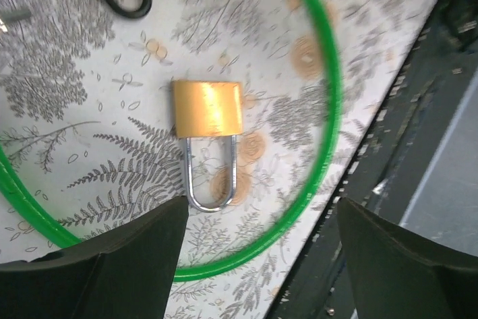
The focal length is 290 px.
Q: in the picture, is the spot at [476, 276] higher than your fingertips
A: No.
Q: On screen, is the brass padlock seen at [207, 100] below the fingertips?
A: No.
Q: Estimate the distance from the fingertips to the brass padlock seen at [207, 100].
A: About 119mm straight-line.
